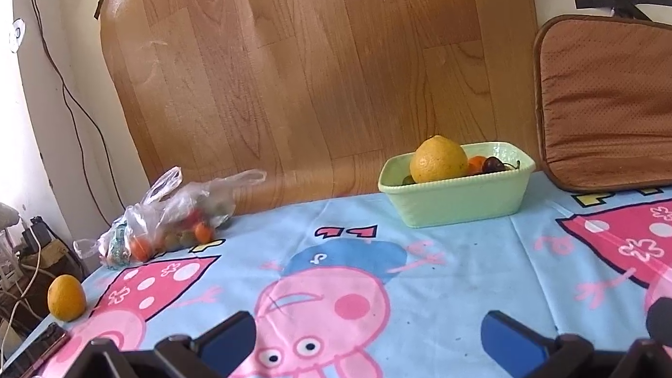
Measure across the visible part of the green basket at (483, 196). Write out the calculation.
True size ≈ 15.1 cm
Edge pixels: (386, 194), (531, 173)
Size in the image = sqrt((531 - 386)^2 + (194 - 173)^2) = 147 px
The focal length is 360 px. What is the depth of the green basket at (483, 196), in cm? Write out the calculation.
Depth = focal length * true size / size in the image = 360 * 15.1 / 147 = 37.0 cm
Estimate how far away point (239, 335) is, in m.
0.12
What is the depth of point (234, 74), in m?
0.52
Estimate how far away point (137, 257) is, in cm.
46.6
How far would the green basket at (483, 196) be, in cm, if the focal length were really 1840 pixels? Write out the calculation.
Depth = focal length * true size / size in the image = 1840 * 15.1 / 147 = 189.0 cm
